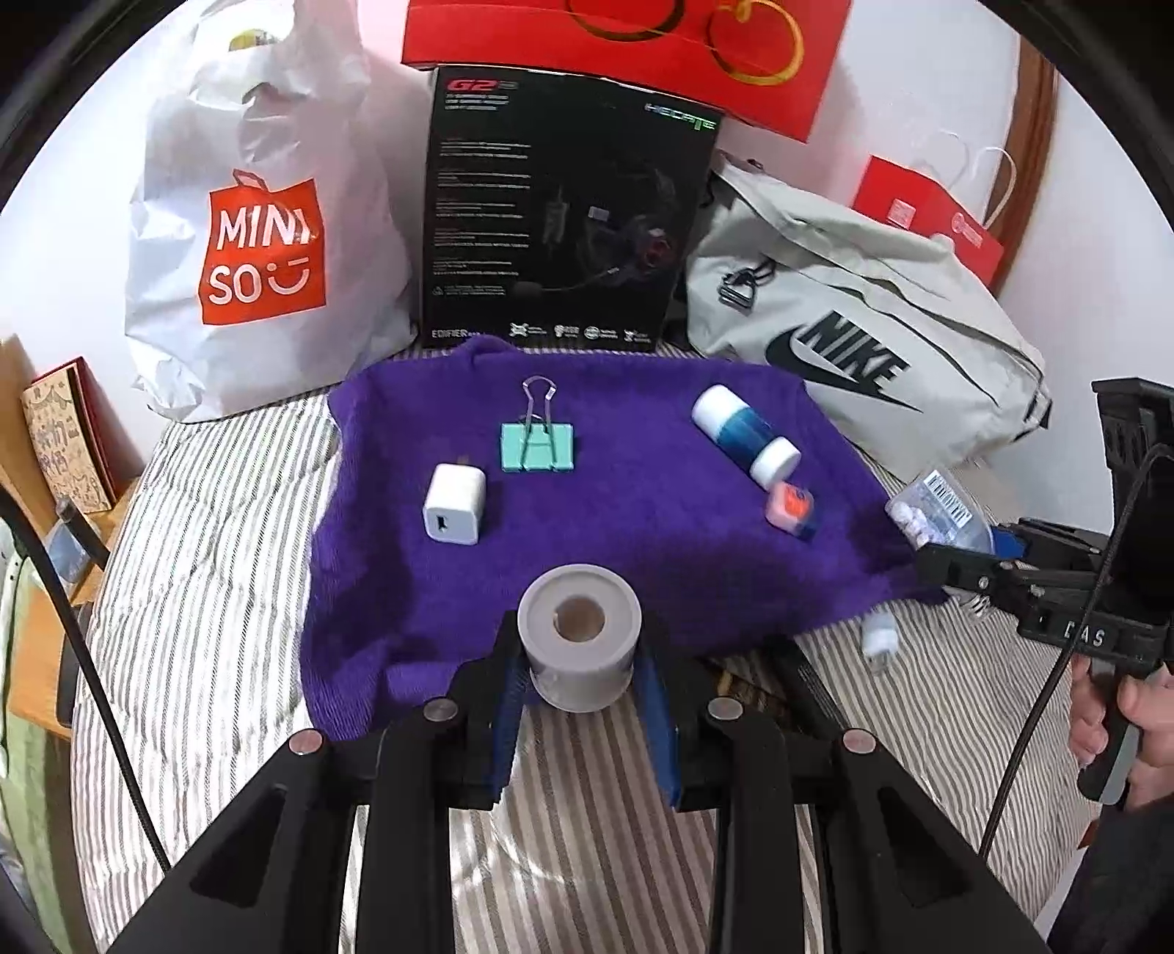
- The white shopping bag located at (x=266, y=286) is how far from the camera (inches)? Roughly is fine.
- 7 inches
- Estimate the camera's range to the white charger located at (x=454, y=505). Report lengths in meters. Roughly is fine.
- 0.21 meters
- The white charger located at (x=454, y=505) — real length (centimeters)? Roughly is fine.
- 4 centimeters
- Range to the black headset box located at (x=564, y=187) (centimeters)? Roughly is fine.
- 26 centimeters
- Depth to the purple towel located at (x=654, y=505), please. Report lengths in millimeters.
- 263 millimeters
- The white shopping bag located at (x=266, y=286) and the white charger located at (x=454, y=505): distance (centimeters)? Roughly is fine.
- 18 centimeters
